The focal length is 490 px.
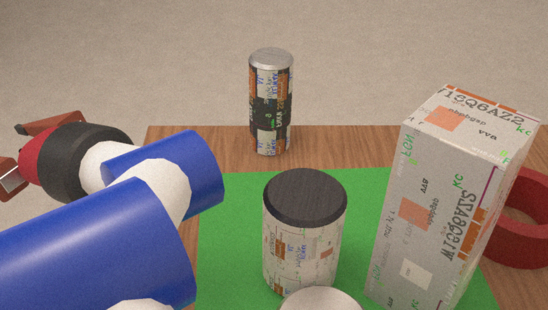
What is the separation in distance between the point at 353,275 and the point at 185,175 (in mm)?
231

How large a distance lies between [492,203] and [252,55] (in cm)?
33.0

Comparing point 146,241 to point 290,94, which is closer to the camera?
point 146,241

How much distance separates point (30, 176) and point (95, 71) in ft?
5.56

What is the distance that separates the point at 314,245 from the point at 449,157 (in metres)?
0.14

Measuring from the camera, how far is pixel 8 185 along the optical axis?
0.43 metres

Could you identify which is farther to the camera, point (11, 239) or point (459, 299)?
point (459, 299)

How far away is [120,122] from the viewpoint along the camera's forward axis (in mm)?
1733

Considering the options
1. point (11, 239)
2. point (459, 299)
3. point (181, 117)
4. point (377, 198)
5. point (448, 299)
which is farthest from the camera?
point (181, 117)

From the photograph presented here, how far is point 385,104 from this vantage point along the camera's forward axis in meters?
1.86

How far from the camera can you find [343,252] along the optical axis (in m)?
0.52

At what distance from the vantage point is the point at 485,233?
38.8 centimetres

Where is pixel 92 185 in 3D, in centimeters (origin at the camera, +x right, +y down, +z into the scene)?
(-14.3, 2.4, 38.4)

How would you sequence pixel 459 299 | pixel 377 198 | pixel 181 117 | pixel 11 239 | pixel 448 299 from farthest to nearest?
pixel 181 117 > pixel 377 198 > pixel 459 299 > pixel 448 299 > pixel 11 239

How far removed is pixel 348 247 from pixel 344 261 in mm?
20

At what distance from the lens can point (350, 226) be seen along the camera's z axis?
0.54 m

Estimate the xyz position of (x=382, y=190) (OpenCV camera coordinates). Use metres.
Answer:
(0.131, 0.042, 0.590)

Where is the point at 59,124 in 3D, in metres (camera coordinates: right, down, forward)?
(-0.207, -0.029, 0.474)

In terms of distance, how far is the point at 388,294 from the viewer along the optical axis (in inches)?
17.68

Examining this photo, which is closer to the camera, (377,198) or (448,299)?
(448,299)

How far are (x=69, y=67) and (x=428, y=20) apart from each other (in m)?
1.71

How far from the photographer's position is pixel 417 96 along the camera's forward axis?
74.91 inches

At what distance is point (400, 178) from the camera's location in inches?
14.63
